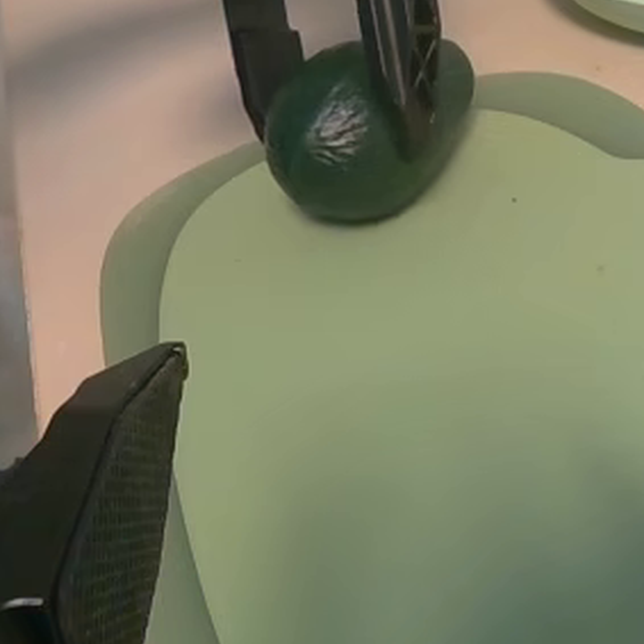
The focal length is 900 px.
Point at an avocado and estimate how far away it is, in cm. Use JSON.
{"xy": [340, 162], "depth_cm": 30.8}
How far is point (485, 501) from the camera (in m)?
0.233
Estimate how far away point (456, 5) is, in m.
0.456
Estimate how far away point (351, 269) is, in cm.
31.1
